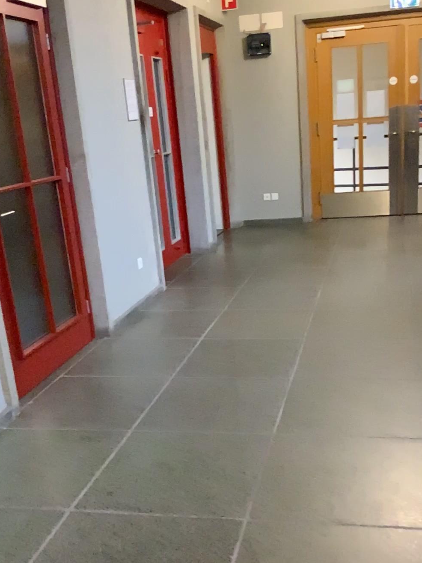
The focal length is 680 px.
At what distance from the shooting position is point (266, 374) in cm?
377

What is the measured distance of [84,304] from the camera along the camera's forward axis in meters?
4.53

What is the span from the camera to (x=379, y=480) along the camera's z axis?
2.59m

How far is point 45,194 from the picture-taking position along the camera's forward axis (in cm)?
410

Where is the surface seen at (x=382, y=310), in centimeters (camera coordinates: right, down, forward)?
(120, 20, 471)

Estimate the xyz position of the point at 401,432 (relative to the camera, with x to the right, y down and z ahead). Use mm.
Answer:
(850, 673, 2972)

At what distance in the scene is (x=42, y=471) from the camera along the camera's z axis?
2.91 metres

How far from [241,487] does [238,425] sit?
552 millimetres

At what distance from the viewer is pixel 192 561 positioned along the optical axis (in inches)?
87.3

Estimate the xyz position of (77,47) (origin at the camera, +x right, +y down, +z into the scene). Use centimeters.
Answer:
(-85, -149, 449)

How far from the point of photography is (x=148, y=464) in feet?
9.46

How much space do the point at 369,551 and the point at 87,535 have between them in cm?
99

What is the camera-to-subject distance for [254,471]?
2748 mm

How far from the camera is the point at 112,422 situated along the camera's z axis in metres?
3.33
